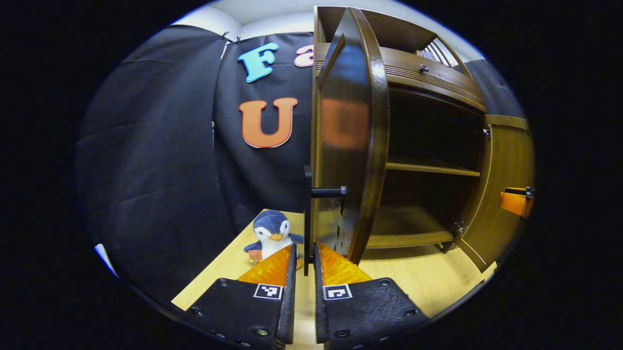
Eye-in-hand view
the plush penguin at 270,235 camera depth:
13 in
3D distance between the plush penguin at 270,235 and the point at 236,119:
25 in
the point at 197,270 depth (from camera):
20 in
closer one (the point at 326,249, the point at 266,69):
the point at 326,249
